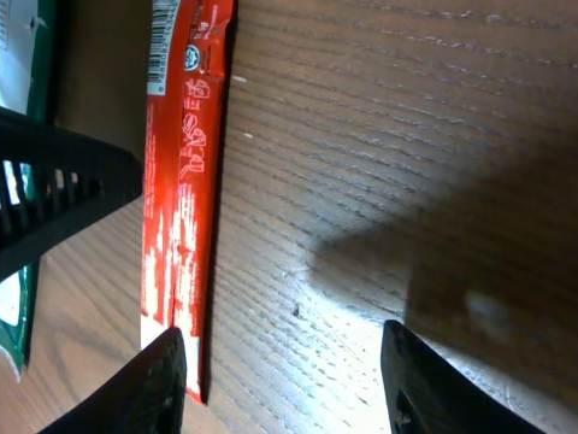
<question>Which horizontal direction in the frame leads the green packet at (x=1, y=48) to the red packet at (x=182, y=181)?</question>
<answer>right</answer>
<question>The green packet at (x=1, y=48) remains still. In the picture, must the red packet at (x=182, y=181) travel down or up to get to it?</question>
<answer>up</answer>
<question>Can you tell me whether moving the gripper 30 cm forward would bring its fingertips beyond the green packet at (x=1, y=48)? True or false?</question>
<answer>True.</answer>
